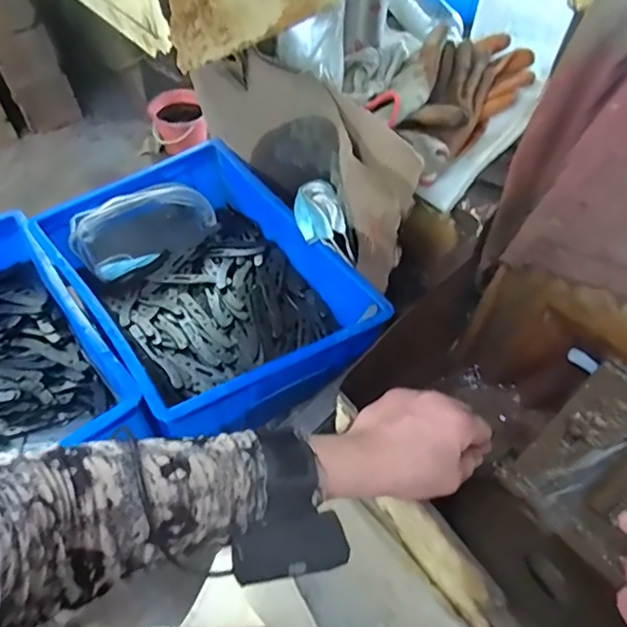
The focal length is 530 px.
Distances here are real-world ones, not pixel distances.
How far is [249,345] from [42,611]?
454mm

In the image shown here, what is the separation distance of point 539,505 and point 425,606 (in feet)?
0.52

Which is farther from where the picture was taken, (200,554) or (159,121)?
(159,121)

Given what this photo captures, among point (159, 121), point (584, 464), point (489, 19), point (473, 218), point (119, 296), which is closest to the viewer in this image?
point (584, 464)

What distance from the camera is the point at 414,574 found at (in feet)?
1.65

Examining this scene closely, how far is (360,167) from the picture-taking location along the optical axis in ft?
1.84

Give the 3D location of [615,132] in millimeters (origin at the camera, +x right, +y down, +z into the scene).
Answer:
(247, -148, 434)

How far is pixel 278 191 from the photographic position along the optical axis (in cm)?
79.9

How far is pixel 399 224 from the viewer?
55.6 centimetres

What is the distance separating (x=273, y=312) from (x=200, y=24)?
0.39m

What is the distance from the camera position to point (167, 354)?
27.26 inches

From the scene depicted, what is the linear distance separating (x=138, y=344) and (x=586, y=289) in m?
0.53

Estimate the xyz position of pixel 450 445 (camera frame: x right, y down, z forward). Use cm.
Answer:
(10.3, 9.9, 39.8)

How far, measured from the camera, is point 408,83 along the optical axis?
0.60 metres

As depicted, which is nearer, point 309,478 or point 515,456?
point 309,478

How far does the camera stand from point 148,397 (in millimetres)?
550

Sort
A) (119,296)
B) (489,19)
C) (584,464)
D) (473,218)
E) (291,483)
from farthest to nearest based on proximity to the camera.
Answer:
(119,296) → (489,19) → (473,218) → (584,464) → (291,483)

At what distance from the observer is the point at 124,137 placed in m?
2.05

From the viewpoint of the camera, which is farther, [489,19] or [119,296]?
[119,296]

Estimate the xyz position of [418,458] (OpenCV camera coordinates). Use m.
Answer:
(0.077, 0.106, 0.390)

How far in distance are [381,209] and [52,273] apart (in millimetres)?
429

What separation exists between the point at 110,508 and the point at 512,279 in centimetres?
41.9

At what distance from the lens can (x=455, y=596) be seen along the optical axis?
18.28 inches
